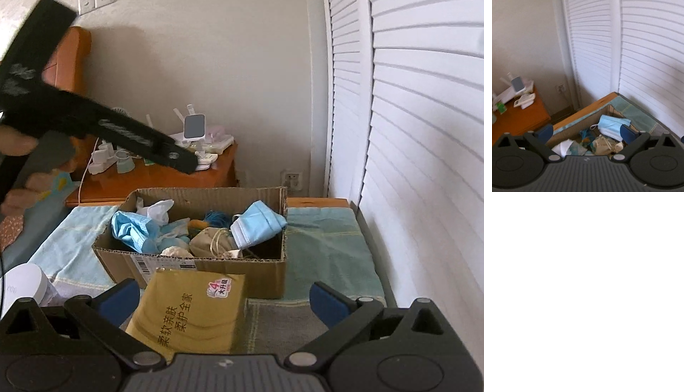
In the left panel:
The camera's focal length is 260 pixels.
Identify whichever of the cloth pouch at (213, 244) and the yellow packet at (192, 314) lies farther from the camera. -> The cloth pouch is farther.
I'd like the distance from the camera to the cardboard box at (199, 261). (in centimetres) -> Depth: 25.3 cm.
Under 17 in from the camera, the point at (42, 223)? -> No.
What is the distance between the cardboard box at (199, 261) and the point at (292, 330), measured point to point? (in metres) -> Close to 0.117 m.
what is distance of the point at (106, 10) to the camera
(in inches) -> It's about 28.6 in away.
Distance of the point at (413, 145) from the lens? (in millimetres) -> About 241 mm.
